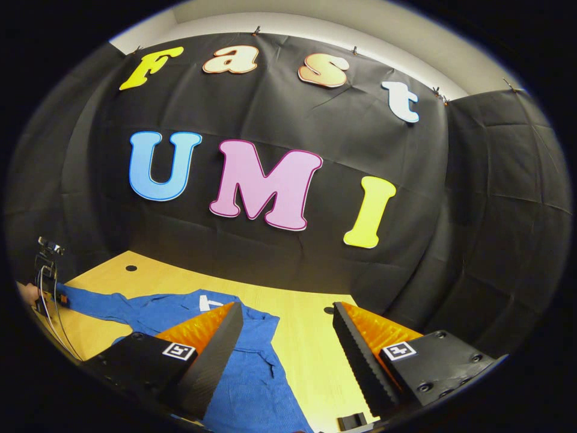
depth of the spot at pixel [310, 308]
=> 0.661 m
Tell me the distance from the viewpoint to the spot at pixel [178, 220].
=> 0.665 m
Okay, the spot at pixel [259, 265] versus the spot at pixel [220, 299]: which one's closer to the camera?
=> the spot at pixel [220, 299]
Under 0.9 m from the camera, the spot at pixel [342, 147]? Yes or no?
=> yes
please estimate depth for the spot at pixel [277, 163]
=> 0.629 m
dist the spot at pixel [178, 227] to the spot at pixel [277, 163]?
=> 0.480 m
